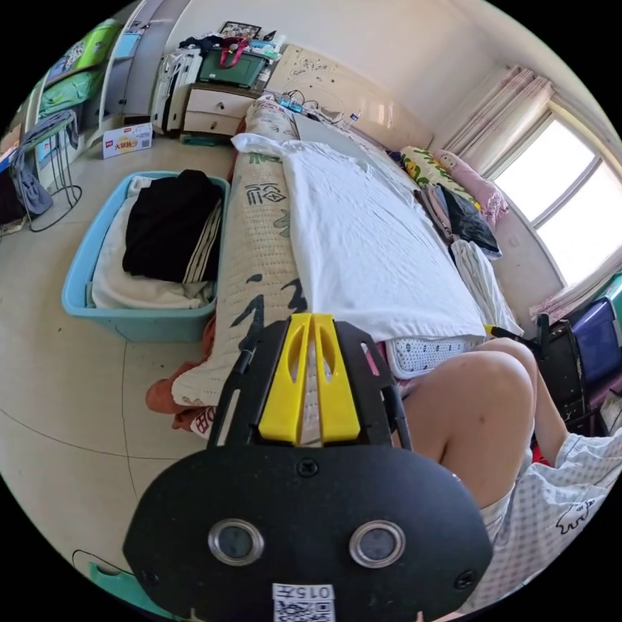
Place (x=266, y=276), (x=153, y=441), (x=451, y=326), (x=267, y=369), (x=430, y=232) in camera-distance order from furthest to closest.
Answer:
(x=430, y=232), (x=153, y=441), (x=451, y=326), (x=266, y=276), (x=267, y=369)

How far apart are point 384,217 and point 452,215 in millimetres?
631

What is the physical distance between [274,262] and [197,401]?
0.721ft

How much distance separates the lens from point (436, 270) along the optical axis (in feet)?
1.604

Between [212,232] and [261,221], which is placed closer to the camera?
[261,221]

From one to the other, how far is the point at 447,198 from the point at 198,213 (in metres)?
1.173

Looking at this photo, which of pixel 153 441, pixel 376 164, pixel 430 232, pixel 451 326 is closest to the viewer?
pixel 451 326

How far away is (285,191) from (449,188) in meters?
1.749

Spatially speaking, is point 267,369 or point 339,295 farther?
point 339,295

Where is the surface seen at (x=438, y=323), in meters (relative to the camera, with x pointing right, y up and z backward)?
(0.260, -0.026, -0.357)

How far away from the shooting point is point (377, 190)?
0.619 meters

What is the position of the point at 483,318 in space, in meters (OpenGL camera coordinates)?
(0.595, -0.027, -0.534)

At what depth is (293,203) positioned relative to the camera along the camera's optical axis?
33.1 cm

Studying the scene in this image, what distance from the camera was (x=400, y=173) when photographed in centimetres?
133.4

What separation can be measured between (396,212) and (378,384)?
0.673m

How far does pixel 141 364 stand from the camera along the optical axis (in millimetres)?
552

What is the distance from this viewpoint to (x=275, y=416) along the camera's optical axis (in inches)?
2.57

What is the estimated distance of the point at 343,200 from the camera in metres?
0.441

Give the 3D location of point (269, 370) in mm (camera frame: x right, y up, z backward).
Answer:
(-18, -25, -83)

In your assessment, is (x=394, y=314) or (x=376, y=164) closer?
(x=394, y=314)

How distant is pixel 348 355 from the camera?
90mm

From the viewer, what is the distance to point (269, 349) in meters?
0.093

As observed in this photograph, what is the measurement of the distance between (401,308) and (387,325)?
66 millimetres
